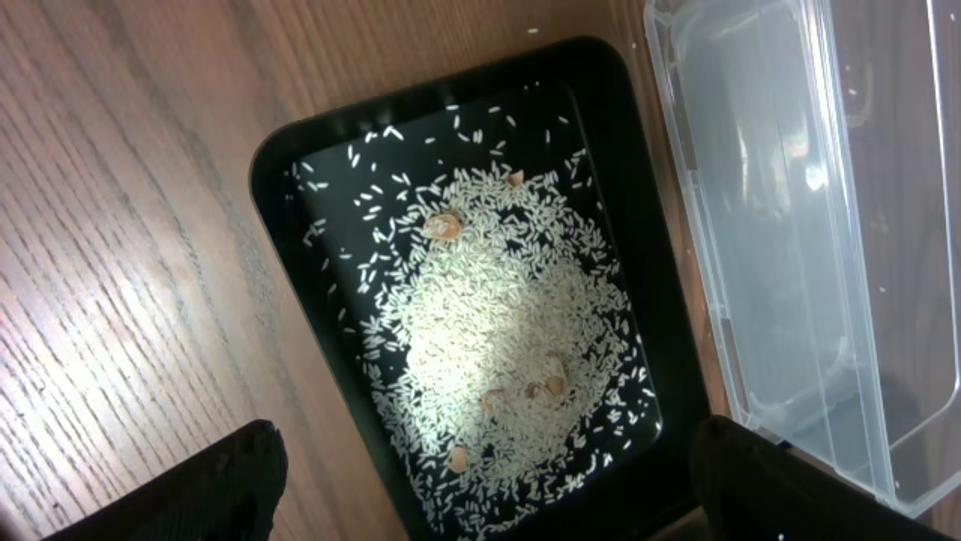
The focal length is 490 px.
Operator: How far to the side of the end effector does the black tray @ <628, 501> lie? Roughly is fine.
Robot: Right by 10 centimetres.
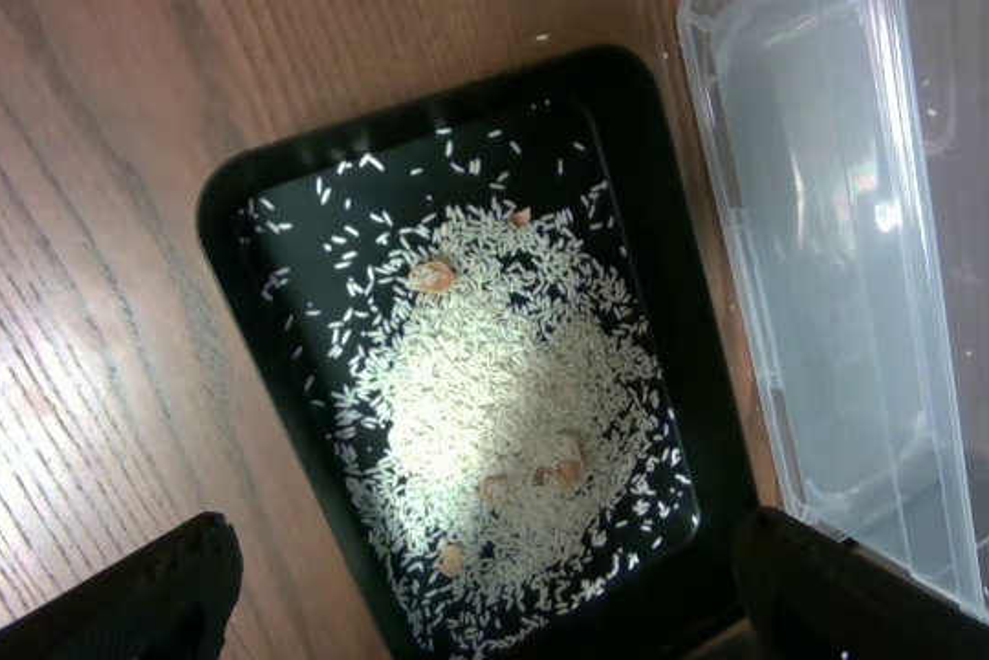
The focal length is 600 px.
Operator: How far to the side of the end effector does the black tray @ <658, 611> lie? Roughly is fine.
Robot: Right by 10 centimetres.
